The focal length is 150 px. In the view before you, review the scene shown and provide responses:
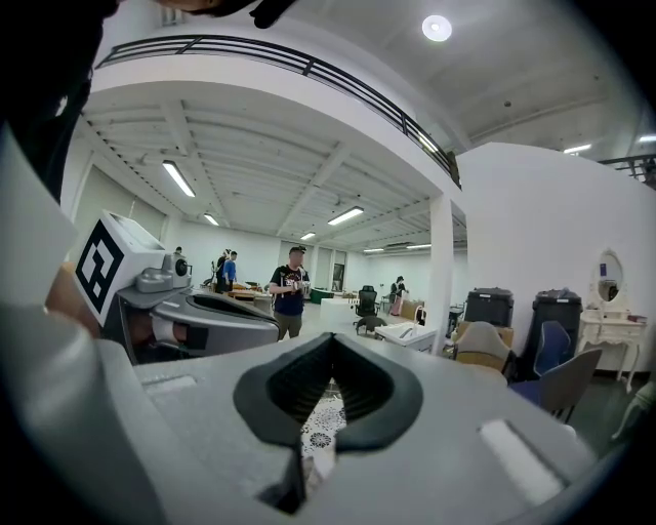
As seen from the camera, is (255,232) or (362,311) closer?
(362,311)

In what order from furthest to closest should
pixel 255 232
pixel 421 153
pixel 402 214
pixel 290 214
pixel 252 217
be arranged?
pixel 255 232 → pixel 252 217 → pixel 290 214 → pixel 402 214 → pixel 421 153

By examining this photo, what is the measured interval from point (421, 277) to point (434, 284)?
3.56 meters

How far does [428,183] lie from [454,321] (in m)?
2.74

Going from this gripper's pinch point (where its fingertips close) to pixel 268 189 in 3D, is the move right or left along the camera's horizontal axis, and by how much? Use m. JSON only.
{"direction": "left", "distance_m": 1.221}

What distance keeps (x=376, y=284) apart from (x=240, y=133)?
5953 mm

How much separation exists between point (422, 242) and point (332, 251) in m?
3.06

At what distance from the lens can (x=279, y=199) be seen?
309.8 cm

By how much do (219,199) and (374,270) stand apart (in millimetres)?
5592

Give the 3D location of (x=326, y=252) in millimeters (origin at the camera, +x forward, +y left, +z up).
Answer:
(5465, 217, 187)

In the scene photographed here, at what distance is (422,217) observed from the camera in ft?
10.77

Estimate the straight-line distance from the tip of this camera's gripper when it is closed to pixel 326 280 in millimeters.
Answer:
5403

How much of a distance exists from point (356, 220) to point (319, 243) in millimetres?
1697

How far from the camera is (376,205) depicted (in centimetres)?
307.0

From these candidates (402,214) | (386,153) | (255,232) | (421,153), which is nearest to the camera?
(386,153)

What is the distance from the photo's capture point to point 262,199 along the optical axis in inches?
122.66

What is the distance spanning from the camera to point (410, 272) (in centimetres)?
527.7

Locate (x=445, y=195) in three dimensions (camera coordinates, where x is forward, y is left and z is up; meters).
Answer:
(1.836, -1.610, 0.896)

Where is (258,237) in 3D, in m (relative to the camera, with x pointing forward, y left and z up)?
(5.096, 2.588, 0.725)

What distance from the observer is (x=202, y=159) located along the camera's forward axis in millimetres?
1694

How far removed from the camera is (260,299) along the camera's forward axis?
296.1 cm

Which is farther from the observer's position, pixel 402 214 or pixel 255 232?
pixel 255 232

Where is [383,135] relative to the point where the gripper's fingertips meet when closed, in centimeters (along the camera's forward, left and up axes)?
(118.6, -52.8, 129.7)

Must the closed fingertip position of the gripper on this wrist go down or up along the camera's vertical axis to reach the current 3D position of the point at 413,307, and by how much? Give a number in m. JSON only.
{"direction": "down", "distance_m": 1.631}

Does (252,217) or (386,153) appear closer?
(386,153)

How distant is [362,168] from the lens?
6.455 ft

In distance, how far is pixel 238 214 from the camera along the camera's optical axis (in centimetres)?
409.3
